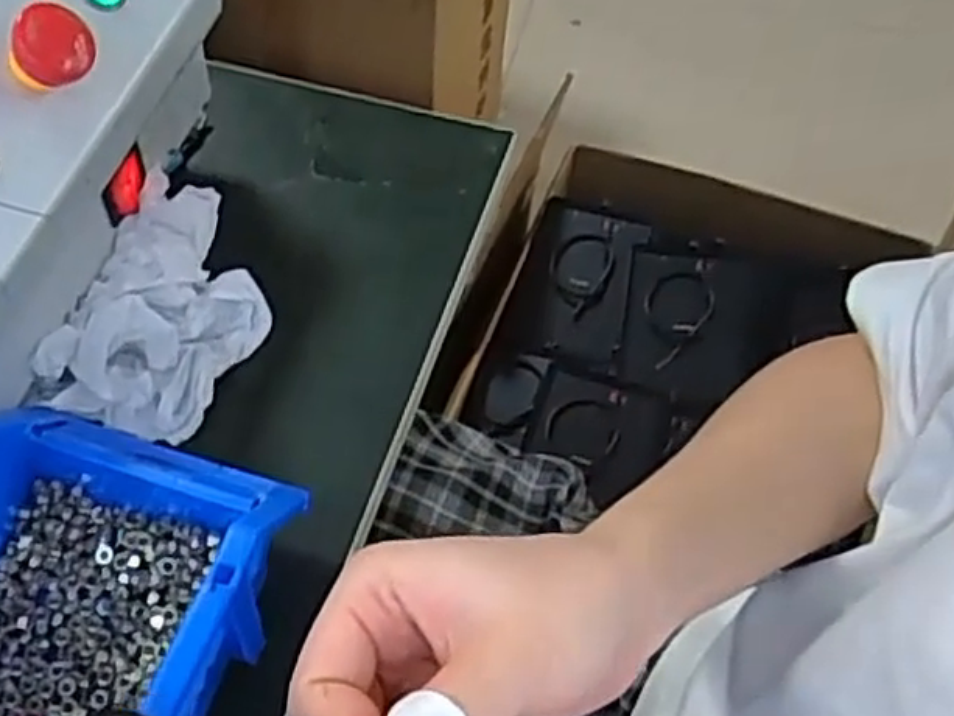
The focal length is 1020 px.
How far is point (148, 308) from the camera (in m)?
0.432
